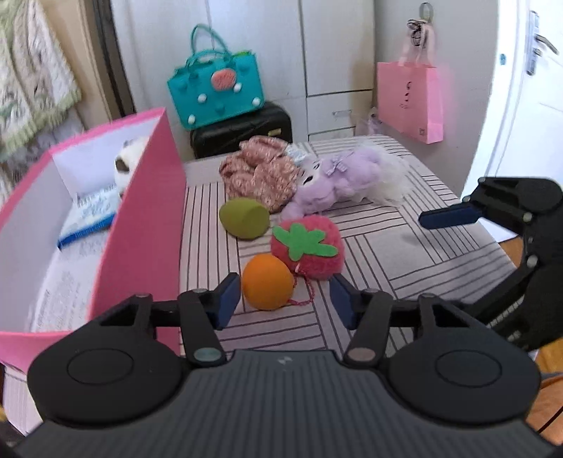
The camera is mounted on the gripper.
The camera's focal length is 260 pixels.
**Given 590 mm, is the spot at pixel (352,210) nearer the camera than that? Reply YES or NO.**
YES

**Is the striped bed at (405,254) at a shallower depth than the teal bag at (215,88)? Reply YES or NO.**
YES

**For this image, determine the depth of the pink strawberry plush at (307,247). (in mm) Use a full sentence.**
The pink strawberry plush at (307,247) sits 209 mm from the camera.

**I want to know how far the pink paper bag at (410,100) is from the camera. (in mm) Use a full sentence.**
The pink paper bag at (410,100) lies at roughly 766 mm from the camera.

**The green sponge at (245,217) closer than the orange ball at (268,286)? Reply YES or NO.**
NO

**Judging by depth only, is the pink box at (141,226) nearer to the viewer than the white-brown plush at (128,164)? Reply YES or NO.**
YES

